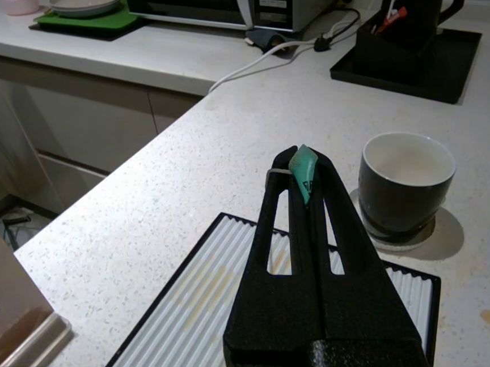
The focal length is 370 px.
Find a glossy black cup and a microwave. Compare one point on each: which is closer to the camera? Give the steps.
Glossy black cup: at (409, 162), depth ≈ 40.9 cm
Microwave: at (237, 0), depth ≈ 83.2 cm
Compare the depths: 40.9 < 83.2
Answer: glossy black cup
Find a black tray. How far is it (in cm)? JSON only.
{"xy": [439, 86], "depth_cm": 68.1}
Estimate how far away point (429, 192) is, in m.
0.348
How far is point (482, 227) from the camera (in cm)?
42.8
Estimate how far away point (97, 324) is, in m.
0.339
